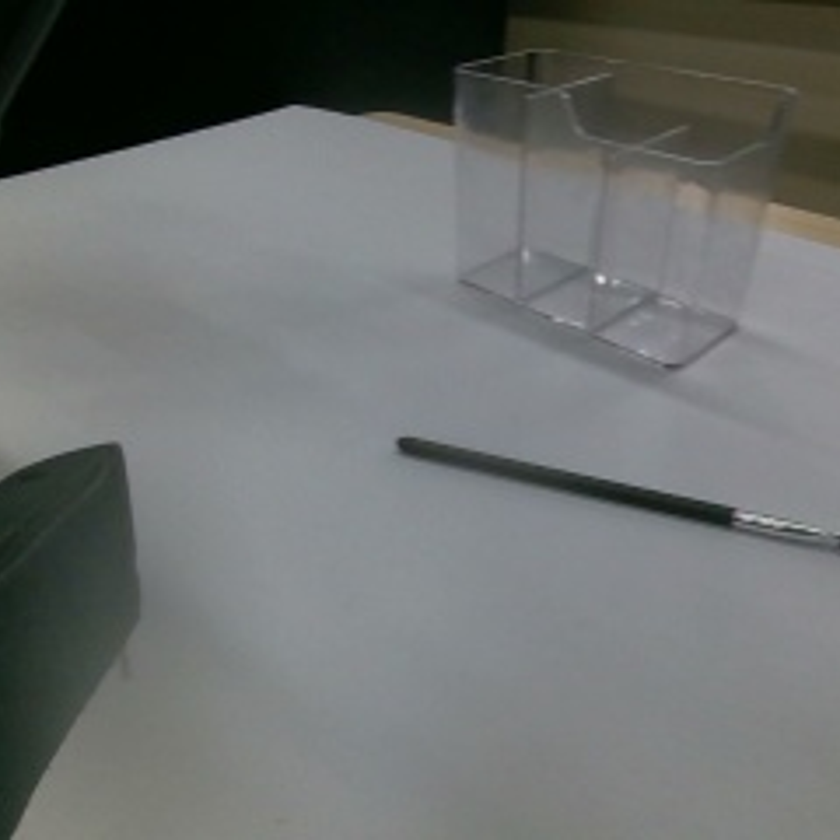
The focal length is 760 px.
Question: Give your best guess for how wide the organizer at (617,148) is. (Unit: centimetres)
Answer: 13.0 centimetres.

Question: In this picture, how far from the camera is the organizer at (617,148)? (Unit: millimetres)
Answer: 283 millimetres.

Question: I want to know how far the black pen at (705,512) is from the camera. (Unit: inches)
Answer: 9.4 inches.

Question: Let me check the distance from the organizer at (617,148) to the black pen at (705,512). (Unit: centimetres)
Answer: 13.9 centimetres.

